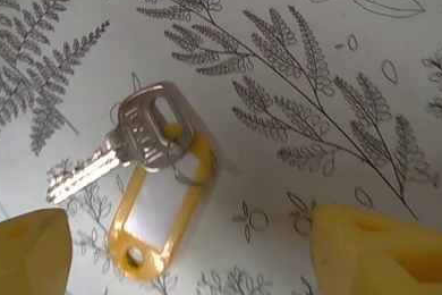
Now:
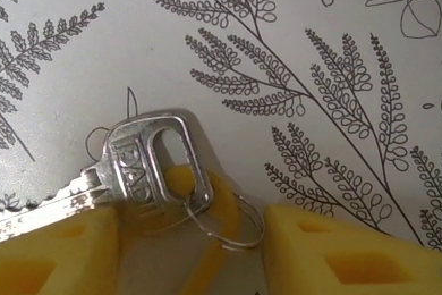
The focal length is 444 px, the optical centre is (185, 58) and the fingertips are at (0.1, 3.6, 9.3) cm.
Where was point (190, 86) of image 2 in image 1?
[173, 64]
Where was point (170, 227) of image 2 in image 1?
[170, 165]
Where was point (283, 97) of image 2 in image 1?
[236, 59]
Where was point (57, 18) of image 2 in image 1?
[80, 36]
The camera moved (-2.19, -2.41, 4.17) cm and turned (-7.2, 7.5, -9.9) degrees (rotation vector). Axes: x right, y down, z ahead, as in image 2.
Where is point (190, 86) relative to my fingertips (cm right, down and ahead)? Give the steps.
In image 1: (173, 64)
Lens distortion: small
Corrected for the turn = (173, 64) rotated by (7.2, -7.5, 9.9) degrees = (118, 1)
Shift in y = 1 - 86 = -85 px
Pixels from centre = 1 - 58 = -57 px
Depth = (focal length * move down - pixels from centre * move ahead) / shift = (444 * (-2.41) - (-57) * 4.17) / (-85) = (-1070.04 - (-237.69)) / (-85) = -832.35 / (-85) = 9.8 cm
Right of the camera = (x - centre x) * depth / focal length = (190 - 185) * 9.8 / 444 = 0.1 cm
Down from the camera = (y - centre y) * depth / focal length = (86 - 58) * 9.8 / 444 = 0.6 cm
From the fingertips = (right, down, depth) - fingertips = (0.1, 0.6, 9.8) - (0.1, 3.6, 9.3) = (0.0, -3.0, 0.5) cm
Between the fingers? no
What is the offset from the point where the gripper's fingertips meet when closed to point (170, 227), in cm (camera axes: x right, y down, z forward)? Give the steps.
In image 1: (170, 165)
Lens distortion: small
Corrected for the turn = (170, 165) rotated by (7.2, -7.5, 9.9) degrees = (99, 100)
Shift in y = 100 - 227 = -127 px
Pixels from centre = 100 - 58 = 42 px
Depth = (focal length * move down - pixels from centre * move ahead) / shift = (444 * (-2.41) - 42 * 4.17) / (-127) = (-1070.04 - 175.14) / (-127) = -1245.18 / (-127) = 9.8 cm
Right of the camera = (x - centre x) * depth / focal length = (170 - 185) * 9.8 / 444 = -0.3 cm
Down from the camera = (y - centre y) * depth / focal length = (227 - 58) * 9.8 / 444 = 3.7 cm
From the fingertips = (right, down, depth) - fingertips = (-0.3, 3.7, 9.8) - (0.1, 3.6, 9.3) = (-0.4, 0.1, 0.5) cm
Between the fingers? yes
